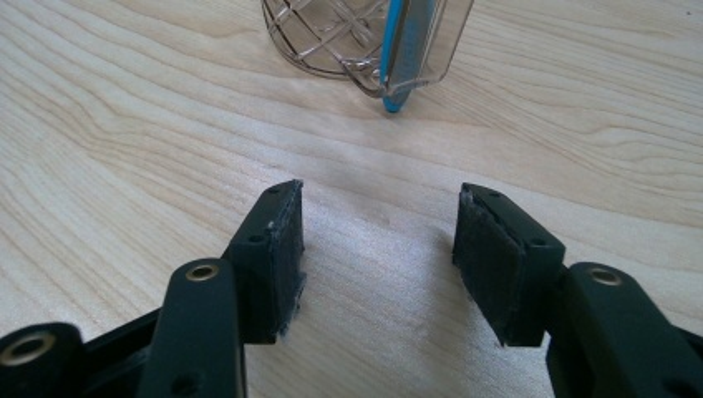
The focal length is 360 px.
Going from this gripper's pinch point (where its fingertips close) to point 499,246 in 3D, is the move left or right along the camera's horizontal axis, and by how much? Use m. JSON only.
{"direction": "right", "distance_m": 0.023}

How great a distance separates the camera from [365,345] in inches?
3.73

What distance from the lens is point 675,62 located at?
153 millimetres

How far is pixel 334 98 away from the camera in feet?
0.459

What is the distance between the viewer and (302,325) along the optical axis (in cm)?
9.7

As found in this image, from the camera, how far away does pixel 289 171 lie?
12.3 centimetres

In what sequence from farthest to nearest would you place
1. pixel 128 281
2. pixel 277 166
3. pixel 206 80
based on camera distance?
pixel 206 80, pixel 277 166, pixel 128 281

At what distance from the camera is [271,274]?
0.233ft

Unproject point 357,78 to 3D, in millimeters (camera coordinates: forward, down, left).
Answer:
(131, -44, -3)

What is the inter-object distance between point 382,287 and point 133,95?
0.121 metres

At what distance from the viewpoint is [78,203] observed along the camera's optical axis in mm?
116

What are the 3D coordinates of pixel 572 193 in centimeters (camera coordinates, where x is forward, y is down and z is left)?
(11.9, -0.2, -7.4)

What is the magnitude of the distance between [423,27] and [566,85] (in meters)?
0.081

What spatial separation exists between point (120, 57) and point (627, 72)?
21.4cm

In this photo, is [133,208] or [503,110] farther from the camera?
[503,110]

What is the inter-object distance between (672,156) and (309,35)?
138 millimetres

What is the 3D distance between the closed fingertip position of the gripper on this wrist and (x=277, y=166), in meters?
0.041

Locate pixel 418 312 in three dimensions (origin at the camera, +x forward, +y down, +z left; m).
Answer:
(0.099, 0.031, -0.019)

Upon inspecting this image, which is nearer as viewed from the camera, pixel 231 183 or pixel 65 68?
pixel 231 183

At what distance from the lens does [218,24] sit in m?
0.163

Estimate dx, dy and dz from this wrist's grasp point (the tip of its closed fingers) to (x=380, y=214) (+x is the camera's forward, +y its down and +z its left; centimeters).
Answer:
(0.2, -0.4, -0.1)

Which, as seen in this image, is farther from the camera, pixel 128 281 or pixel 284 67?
pixel 284 67

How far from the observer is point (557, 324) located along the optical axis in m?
0.068

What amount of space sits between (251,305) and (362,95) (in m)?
0.096

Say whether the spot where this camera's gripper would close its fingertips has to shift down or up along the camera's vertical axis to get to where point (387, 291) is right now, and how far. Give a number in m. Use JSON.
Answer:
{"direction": "down", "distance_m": 0.018}

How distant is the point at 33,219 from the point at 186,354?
0.330 ft

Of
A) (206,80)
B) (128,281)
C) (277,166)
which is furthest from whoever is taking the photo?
(206,80)
